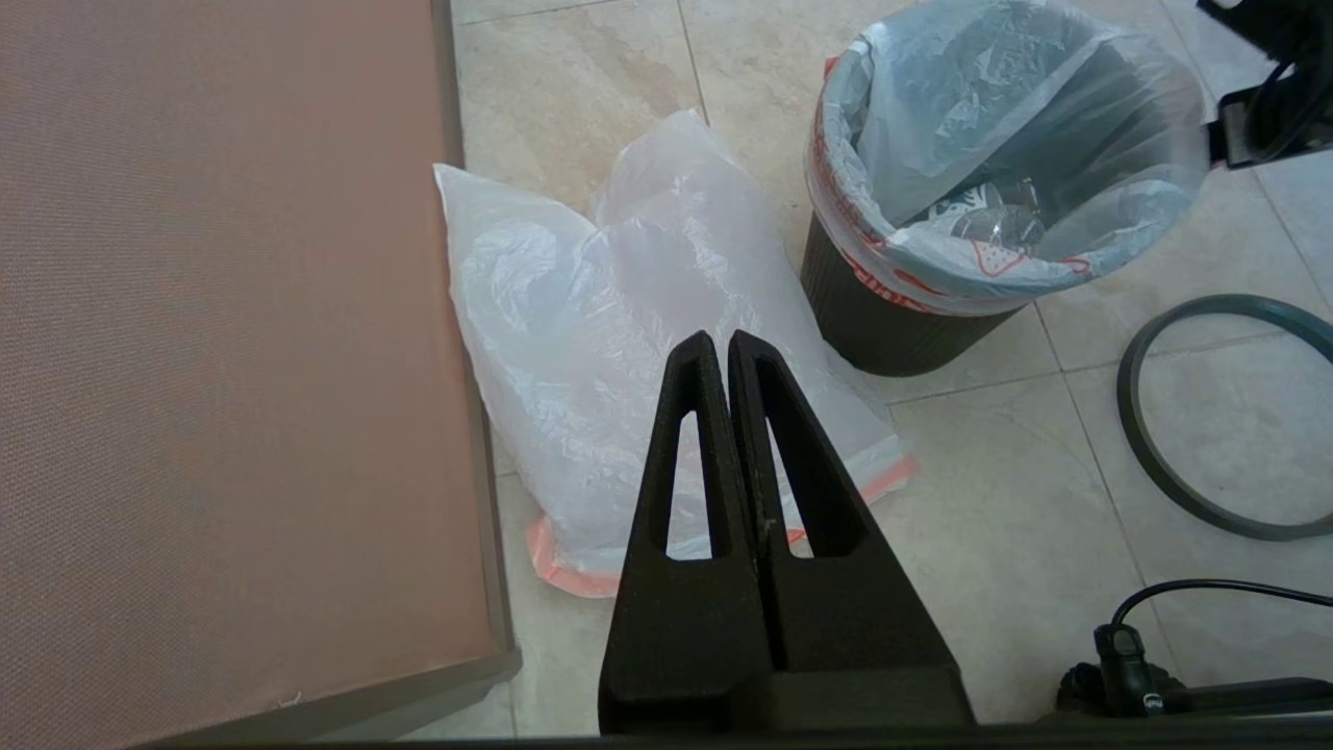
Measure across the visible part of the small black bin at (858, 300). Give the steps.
Real size ≈ 16.9 cm
Edge pixels: (800, 273), (964, 351)
Size in pixels = √((964 - 800)² + (351 - 273)²) = 182 px
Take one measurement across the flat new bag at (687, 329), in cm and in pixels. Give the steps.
Real size ≈ 30.1 cm
Edge pixels: (481, 394), (801, 294)
Size in pixels = √((801 - 481)² + (394 - 294)²) = 335 px
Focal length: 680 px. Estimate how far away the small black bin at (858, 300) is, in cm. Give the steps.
Distance = focal length · real size / size in pixels = 680 · 16.9 / 182 = 63.1 cm
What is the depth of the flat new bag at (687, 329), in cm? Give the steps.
Distance = focal length · real size / size in pixels = 680 · 30.1 / 335 = 61.1 cm
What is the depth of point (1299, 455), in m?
0.680
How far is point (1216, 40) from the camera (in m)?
0.833
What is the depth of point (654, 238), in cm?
65.2
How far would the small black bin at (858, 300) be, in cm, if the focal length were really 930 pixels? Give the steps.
Distance = focal length · real size / size in pixels = 930 · 16.9 / 182 = 86.4 cm
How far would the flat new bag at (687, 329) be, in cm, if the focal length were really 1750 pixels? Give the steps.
Distance = focal length · real size / size in pixels = 1750 · 30.1 / 335 = 157.2 cm
